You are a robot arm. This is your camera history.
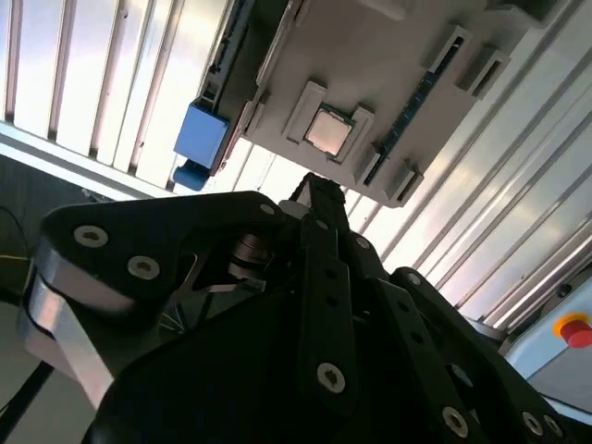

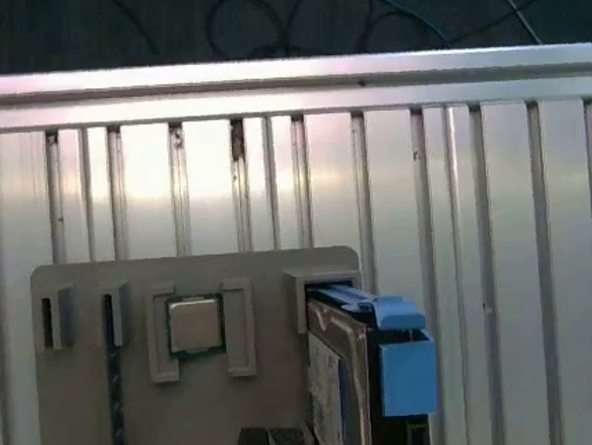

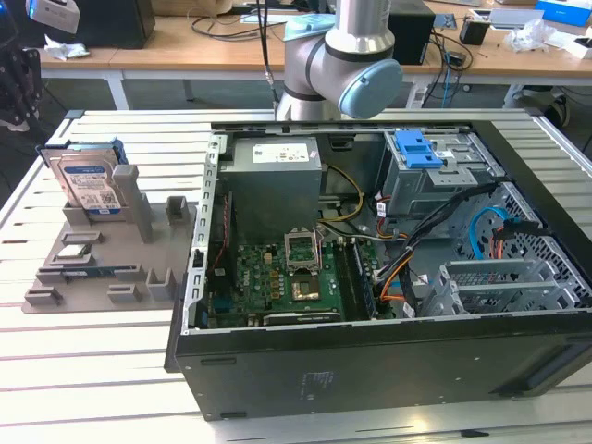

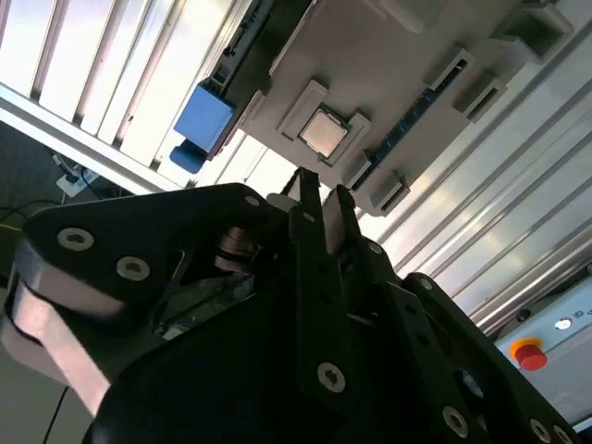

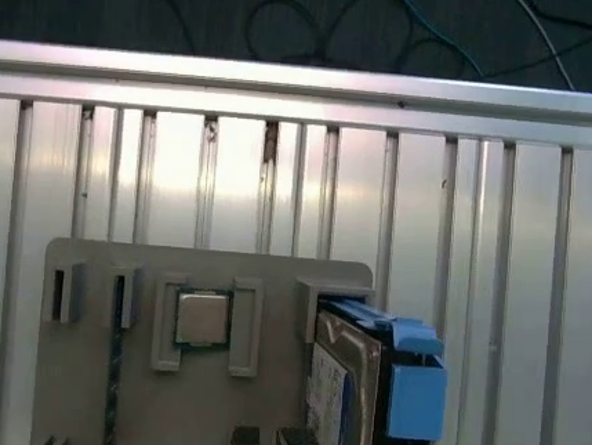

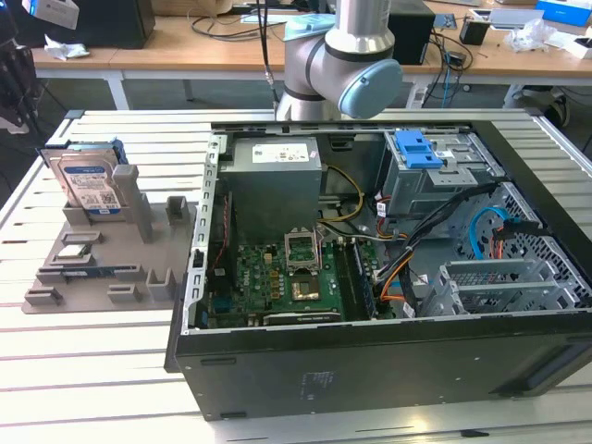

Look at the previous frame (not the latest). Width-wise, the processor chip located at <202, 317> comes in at 3.1 centimeters.
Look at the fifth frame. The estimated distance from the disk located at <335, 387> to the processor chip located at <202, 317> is 10.6 centimeters.
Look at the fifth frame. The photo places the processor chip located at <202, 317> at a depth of 33.6 centimeters.
